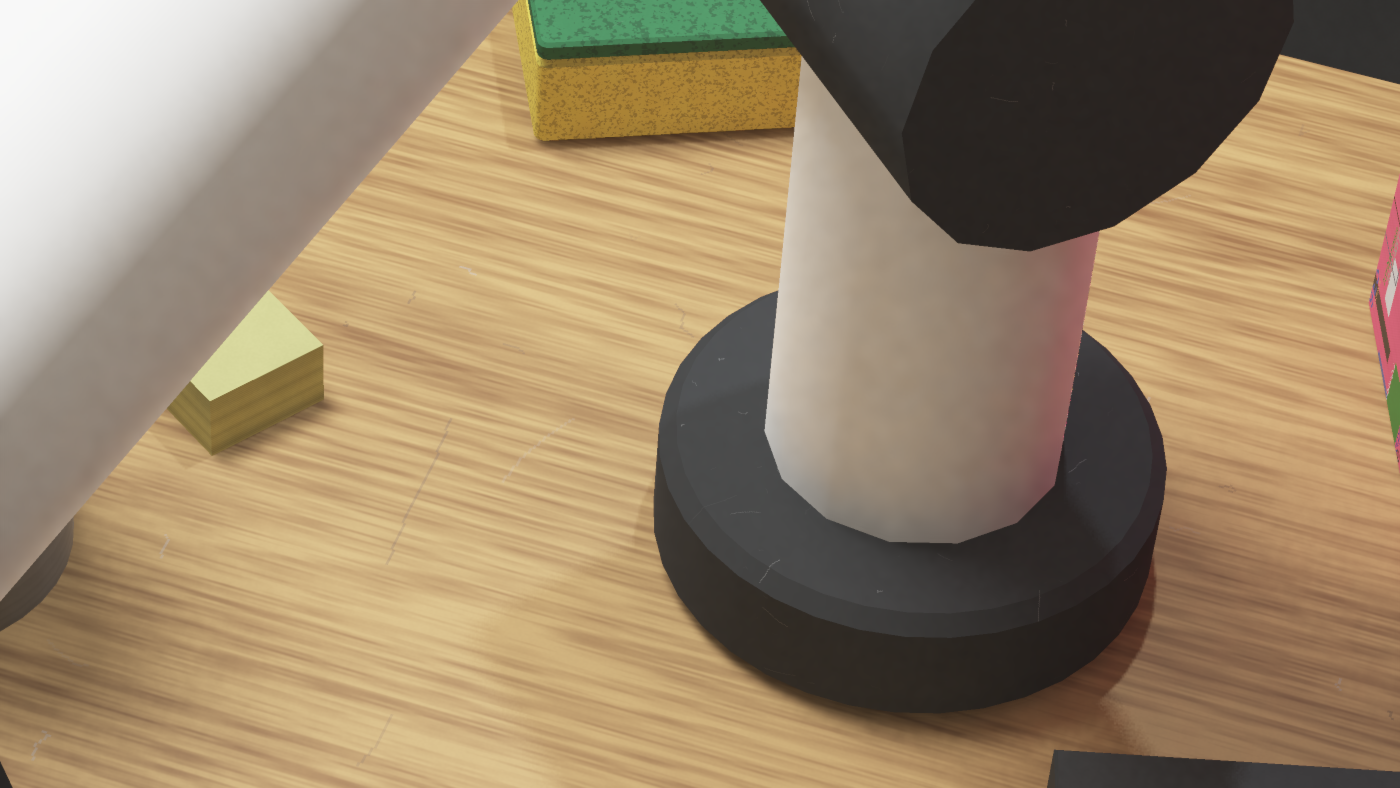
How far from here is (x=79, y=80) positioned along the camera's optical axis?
2.072ft

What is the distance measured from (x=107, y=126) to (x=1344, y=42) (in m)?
1.015

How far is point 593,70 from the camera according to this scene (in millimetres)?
1094

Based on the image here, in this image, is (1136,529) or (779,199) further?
(779,199)

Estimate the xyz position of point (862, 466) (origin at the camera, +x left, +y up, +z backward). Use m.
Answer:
(-0.038, -0.017, -0.955)

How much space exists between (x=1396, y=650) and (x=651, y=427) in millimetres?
193

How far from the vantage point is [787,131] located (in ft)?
3.676

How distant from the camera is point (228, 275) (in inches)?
25.53

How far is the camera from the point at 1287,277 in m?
1.091

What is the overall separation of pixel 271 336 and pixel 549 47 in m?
0.118

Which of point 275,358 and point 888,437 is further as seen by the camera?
point 275,358

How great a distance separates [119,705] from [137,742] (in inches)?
0.48

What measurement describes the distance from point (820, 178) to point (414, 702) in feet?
0.539

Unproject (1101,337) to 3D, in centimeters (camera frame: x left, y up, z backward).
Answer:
(-10.4, 1.5, -107.1)

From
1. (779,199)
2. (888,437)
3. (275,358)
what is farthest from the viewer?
(779,199)

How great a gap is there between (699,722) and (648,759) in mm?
17

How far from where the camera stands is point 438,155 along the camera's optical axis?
1105mm

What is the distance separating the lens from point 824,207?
0.913m

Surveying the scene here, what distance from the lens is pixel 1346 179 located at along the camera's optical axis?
1.120 meters

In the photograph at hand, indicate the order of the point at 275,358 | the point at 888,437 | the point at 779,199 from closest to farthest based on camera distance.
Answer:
the point at 888,437 → the point at 275,358 → the point at 779,199

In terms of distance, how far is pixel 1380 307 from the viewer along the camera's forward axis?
1070mm

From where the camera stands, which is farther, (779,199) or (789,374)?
(779,199)

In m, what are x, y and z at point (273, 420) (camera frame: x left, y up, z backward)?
(0.107, -0.007, -1.030)
